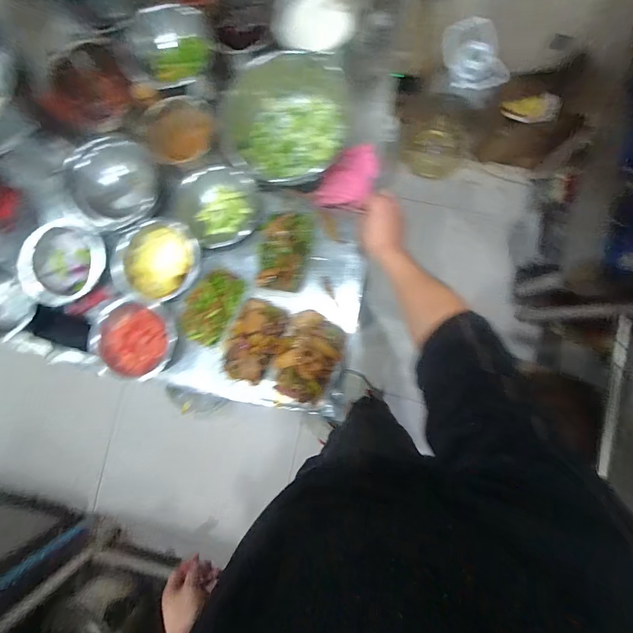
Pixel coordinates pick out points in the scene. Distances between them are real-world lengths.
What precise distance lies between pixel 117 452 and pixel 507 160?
2048 mm

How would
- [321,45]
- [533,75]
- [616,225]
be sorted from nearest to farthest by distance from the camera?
[321,45] < [616,225] < [533,75]

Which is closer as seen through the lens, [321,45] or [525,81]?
[321,45]

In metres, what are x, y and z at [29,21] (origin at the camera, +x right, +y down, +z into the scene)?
(-0.524, -0.539, 0.628)

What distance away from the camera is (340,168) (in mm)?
624

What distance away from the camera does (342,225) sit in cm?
64.8

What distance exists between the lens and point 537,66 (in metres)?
1.119

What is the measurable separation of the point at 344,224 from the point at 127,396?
136.5 cm

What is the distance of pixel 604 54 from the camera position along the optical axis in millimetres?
1018

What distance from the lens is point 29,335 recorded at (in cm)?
69.5

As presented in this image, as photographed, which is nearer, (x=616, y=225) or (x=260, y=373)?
(x=260, y=373)

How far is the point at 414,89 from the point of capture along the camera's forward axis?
1.194m

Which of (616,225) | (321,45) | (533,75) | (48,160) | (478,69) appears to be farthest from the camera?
(533,75)

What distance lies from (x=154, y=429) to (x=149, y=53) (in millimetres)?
1437

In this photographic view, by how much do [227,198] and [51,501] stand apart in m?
1.605

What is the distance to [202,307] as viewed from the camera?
2.020ft

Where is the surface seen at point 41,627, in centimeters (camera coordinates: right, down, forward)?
(-78.5, 88.8, 98.1)

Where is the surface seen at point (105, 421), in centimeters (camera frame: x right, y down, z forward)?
(-93.6, 46.4, 152.1)

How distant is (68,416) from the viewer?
5.037 ft

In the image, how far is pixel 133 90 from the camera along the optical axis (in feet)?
2.068

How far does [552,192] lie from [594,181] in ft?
1.543

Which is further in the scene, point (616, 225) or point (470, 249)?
point (470, 249)

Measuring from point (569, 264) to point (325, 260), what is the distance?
0.740 metres
